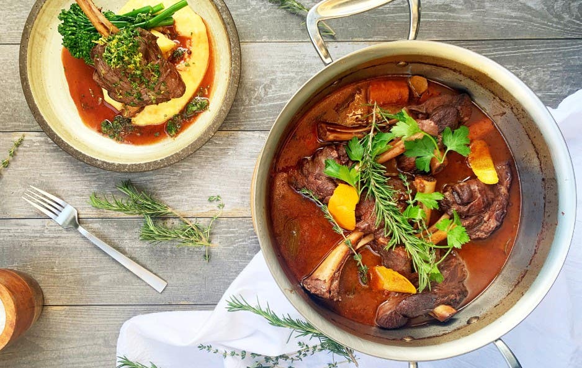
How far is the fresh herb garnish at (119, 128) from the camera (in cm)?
93.0
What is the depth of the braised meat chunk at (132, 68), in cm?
87.2
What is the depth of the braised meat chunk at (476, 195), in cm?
85.1
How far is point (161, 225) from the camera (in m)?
0.940
